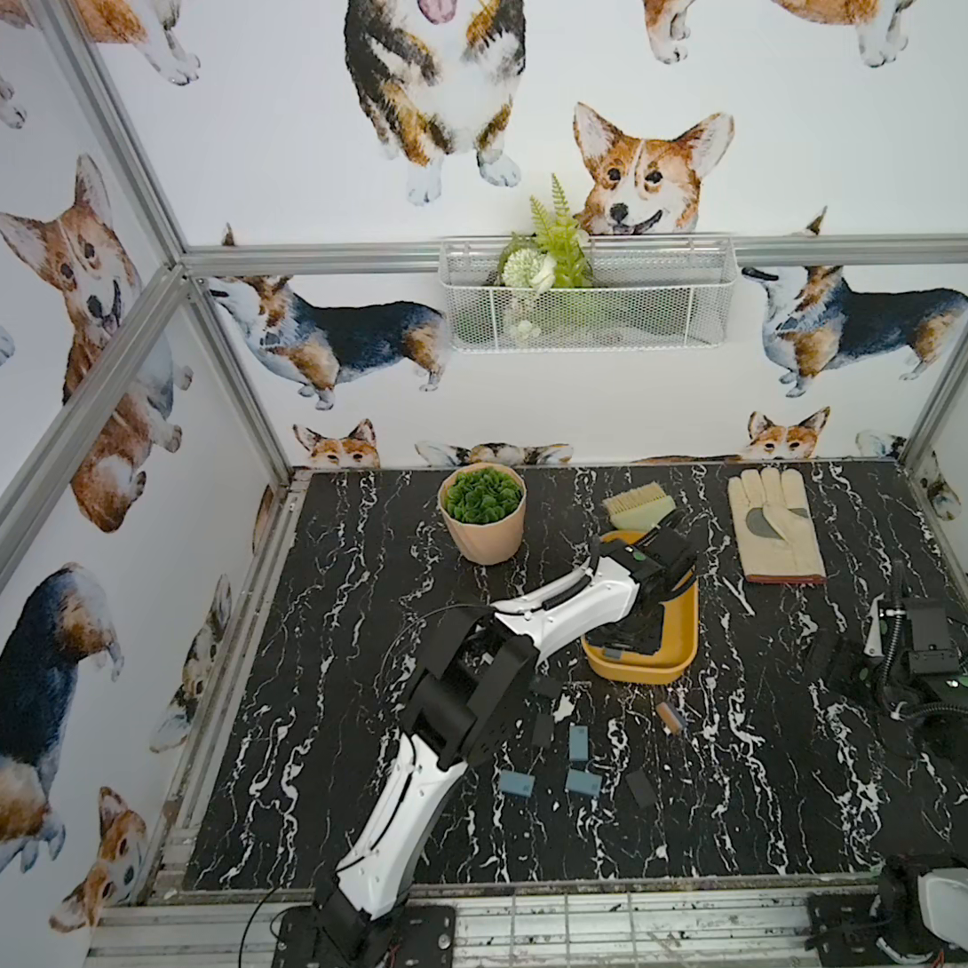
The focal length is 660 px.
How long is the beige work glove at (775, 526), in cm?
24.1
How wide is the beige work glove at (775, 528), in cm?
12.9
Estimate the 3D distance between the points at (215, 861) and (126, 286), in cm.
73.0
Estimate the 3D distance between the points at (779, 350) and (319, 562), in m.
0.842
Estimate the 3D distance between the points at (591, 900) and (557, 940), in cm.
5.7
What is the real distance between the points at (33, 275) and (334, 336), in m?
0.403
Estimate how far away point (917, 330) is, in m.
1.078
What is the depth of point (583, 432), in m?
1.229
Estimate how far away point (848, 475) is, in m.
1.235
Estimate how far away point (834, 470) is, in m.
1.239
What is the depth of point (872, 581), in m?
1.081
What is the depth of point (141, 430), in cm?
86.1
